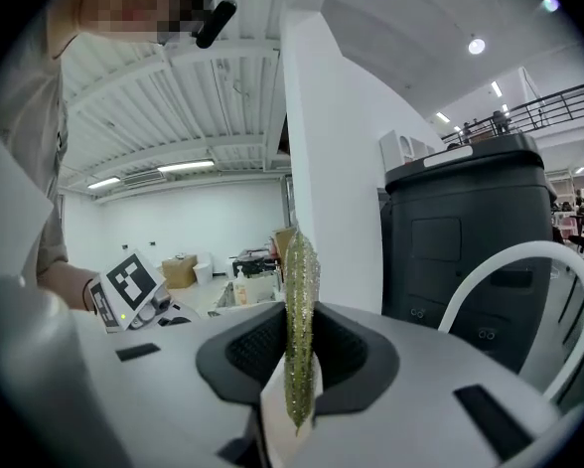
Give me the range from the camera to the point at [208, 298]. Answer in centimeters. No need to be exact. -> 263 cm
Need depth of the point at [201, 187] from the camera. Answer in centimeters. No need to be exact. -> 363 cm
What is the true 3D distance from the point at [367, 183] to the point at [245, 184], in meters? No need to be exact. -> 3.92 m
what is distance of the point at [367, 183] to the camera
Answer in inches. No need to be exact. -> 17 in
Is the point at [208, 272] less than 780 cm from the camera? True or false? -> true
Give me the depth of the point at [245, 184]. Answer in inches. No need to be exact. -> 152 in
